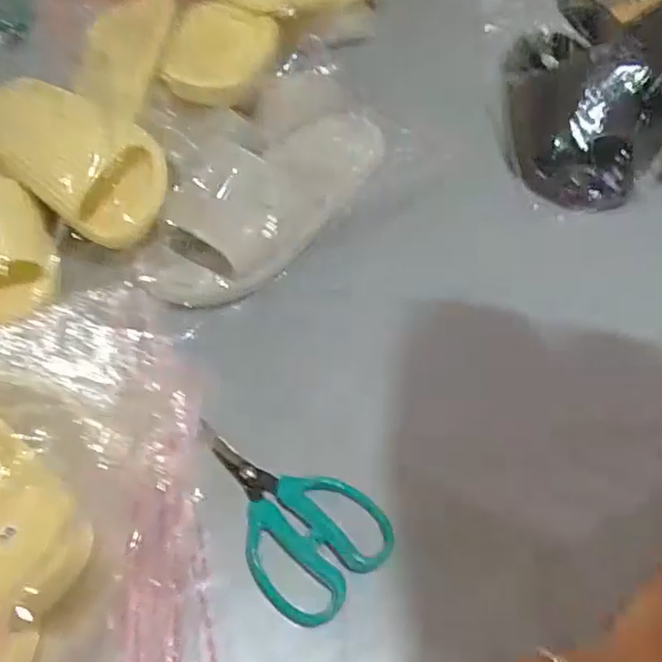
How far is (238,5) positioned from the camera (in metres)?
0.698

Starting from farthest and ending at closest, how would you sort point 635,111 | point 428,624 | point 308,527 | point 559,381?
point 635,111 > point 559,381 > point 308,527 > point 428,624

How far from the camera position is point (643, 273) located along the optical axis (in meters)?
0.587

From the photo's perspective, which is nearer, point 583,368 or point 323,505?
point 323,505

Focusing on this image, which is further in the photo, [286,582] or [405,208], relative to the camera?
[405,208]

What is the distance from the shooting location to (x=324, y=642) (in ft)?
1.172

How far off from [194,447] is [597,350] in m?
0.310

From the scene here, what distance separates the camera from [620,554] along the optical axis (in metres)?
0.368

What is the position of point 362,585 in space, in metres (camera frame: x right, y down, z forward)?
(0.019, 0.152, 0.371)

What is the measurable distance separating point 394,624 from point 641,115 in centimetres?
48.1

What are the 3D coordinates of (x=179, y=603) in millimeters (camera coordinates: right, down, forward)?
(-88, 158, 361)

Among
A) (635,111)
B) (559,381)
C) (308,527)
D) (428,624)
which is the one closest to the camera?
(428,624)

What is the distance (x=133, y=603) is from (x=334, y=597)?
0.116 m

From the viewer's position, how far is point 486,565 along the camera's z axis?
0.372m

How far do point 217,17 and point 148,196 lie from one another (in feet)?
1.046

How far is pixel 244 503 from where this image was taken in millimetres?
401

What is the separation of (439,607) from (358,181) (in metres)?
0.387

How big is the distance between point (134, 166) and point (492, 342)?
0.330 m

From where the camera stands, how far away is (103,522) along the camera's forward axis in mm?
373

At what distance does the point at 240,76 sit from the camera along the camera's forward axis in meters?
0.595

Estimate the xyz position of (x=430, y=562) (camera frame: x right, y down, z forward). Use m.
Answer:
(0.060, 0.139, 0.374)

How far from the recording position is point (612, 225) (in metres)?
0.595
